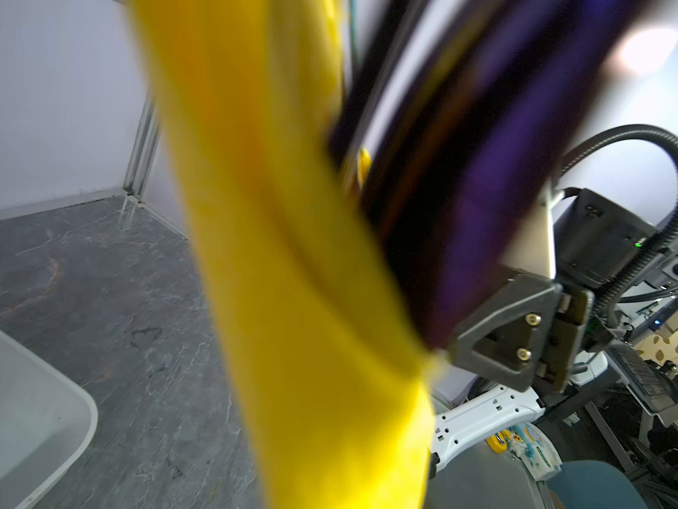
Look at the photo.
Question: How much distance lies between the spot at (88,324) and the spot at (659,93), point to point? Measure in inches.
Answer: around 39.6 inches

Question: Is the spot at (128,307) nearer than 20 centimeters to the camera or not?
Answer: no

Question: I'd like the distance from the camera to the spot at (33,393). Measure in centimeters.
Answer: around 35.3 centimeters

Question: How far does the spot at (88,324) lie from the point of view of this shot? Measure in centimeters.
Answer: around 46.4 centimeters

